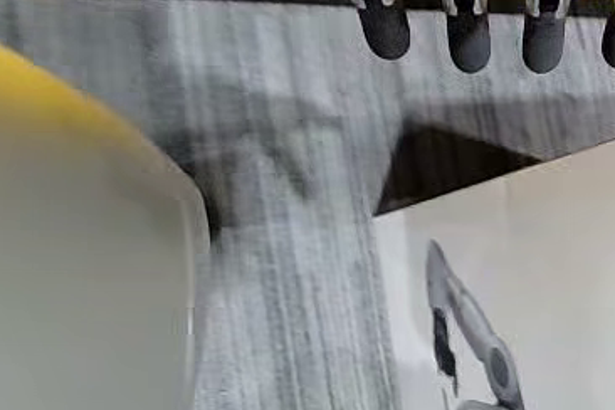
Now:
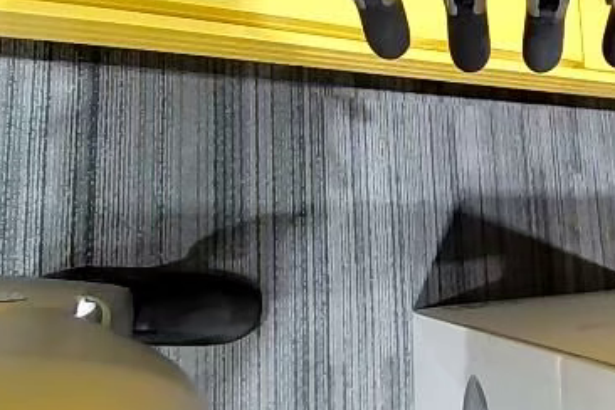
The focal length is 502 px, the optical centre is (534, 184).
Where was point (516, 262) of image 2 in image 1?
[470, 166]
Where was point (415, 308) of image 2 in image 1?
[375, 214]
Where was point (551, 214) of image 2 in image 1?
[500, 118]
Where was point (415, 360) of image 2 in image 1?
[381, 262]
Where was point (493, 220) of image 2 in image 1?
[443, 128]
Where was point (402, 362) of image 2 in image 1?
[369, 265]
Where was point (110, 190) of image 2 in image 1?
hidden
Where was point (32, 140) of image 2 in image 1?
out of view
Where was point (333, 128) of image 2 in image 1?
[268, 44]
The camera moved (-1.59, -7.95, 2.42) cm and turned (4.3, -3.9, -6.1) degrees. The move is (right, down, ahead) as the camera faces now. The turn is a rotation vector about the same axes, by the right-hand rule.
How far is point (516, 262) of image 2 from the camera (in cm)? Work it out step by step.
Same point in image 1: (470, 166)
Lens distortion: small
With the camera's turn undone = (470, 166) rotated by (-4.3, 3.9, 6.1) degrees = (505, 199)
Shift in y = 199 - 262 = -63 px
Pixels from centre = 199 - 184 = 15 px
Depth = (focal length · move down - pixels from centre · move ahead) / shift = (502 · (-7.95) - 15 · 2.42) / (-63) = (-3990.9 - 36.3) / (-63) = -4027.2 / (-63) = 63.9 cm
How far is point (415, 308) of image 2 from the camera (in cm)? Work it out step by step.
Same point in image 1: (375, 214)
Lens distortion: small
With the camera's turn undone = (375, 214) rotated by (-4.3, 3.9, 6.1) degrees = (407, 236)
Shift in y = 236 - 308 = -72 px
Pixels from centre = 236 - 184 = 52 px
Depth = (focal length · move down - pixels from centre · move ahead) / shift = (502 · (-7.95) - 52 · 2.42) / (-72) = (-3990.9 - 125.84) / (-72) = -4116.74 / (-72) = 57.2 cm
